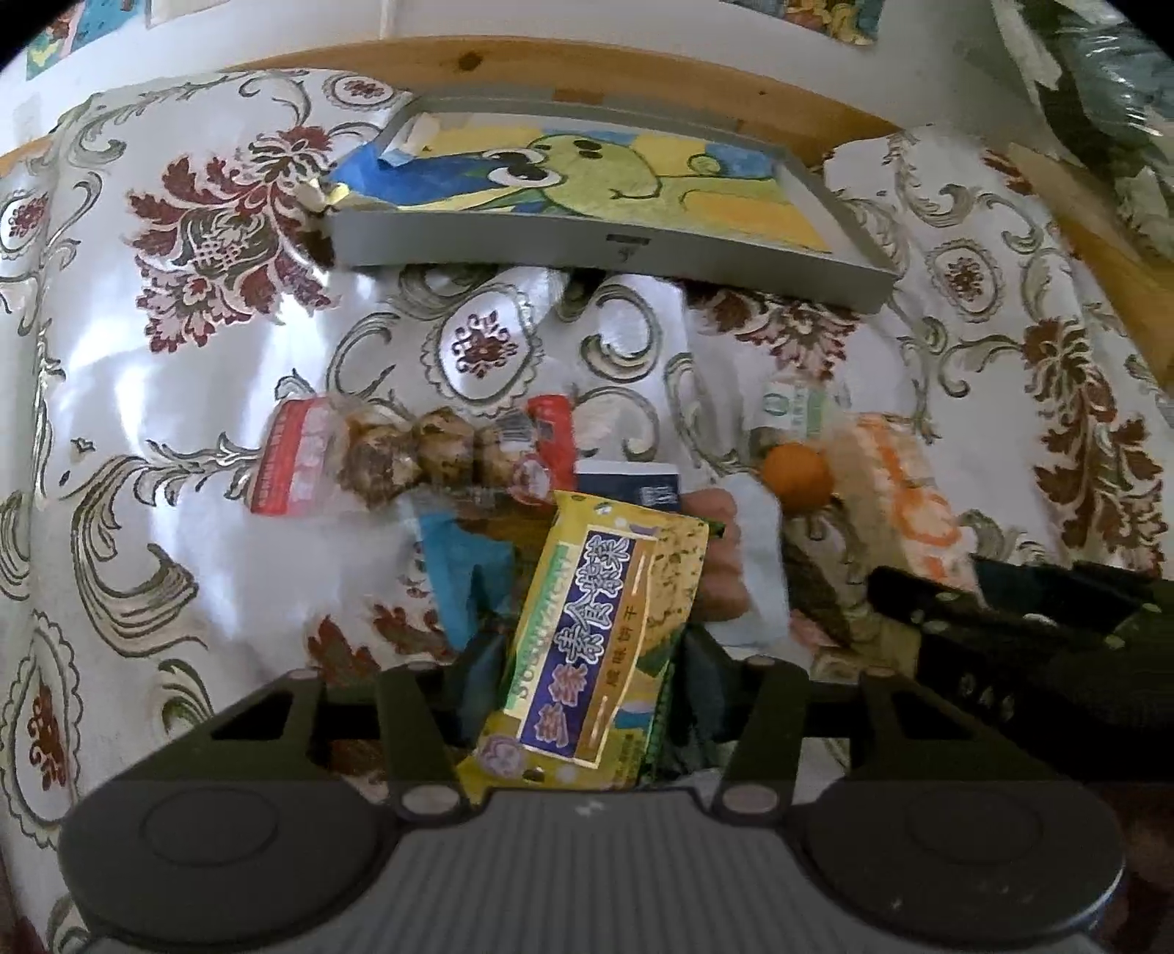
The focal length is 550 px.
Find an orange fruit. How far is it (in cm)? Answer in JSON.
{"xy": [799, 475], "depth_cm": 23.8}
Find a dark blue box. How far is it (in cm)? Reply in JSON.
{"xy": [628, 483], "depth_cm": 23.4}
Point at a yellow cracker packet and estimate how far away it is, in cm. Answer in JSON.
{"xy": [594, 630], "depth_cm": 14.7}
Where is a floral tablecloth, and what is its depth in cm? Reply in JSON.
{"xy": [183, 352], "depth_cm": 20.4}
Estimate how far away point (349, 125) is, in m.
0.288
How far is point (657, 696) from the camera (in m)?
0.137
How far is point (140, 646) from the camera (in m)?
0.123
